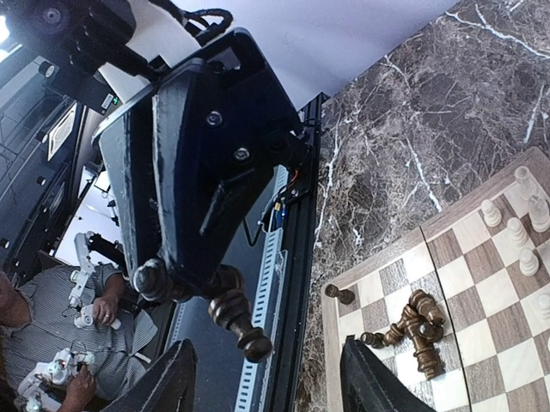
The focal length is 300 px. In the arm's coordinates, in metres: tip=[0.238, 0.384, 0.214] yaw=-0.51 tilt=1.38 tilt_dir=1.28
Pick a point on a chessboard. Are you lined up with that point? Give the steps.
Chessboard: pixel (462, 261)
Going straight down, the gripper lands at: (268, 356)
Error right in the picture: about 0.050 m
Error up in the picture: about 0.091 m
Picture right, in the arm's axes = (cos(yaw), sin(yaw)) = (cos(-0.51), sin(-0.51)) = (0.873, -0.488)
Picture up, in the arm's axes = (-sin(yaw), cos(yaw)) = (0.488, 0.873)
Move = error right * picture right + error up * picture up = 0.050 * (0.873, -0.488) + 0.091 * (0.488, 0.873) = (0.088, 0.055) m
New position = tip + move = (0.238, 0.384) + (0.088, 0.055) = (0.326, 0.439) m
Distance to move = sqrt(0.088^2 + 0.055^2) = 0.104 m
Lined up (within 0.02 m)? 0.104 >= 0.02, so no
